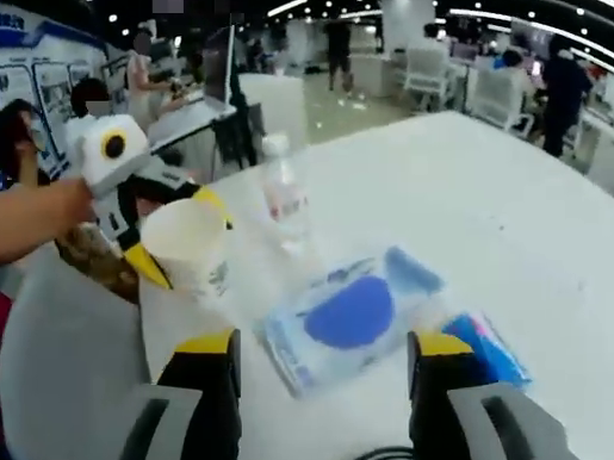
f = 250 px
(1) Tell me how far into the scene the cup at 188,246 sits, measured from the camera.
1: 26.8 cm
2: 16.5 cm
3: 10.2 cm
4: 43.4 cm
Solution: 2
(2) Estimate how far from the lens the smaller blue packet at 479,341 is.
1: 4.4 cm
2: 2.1 cm
3: 19.6 cm
4: 9.3 cm
Solution: 3
(3) which is nearer, point 533,221 or point 351,45
1: point 533,221
2: point 351,45
Solution: 1
(4) camera to point 119,178 distance pls
1: 19.6 cm
2: 9.1 cm
3: 4.2 cm
4: 2.0 cm
Solution: 1
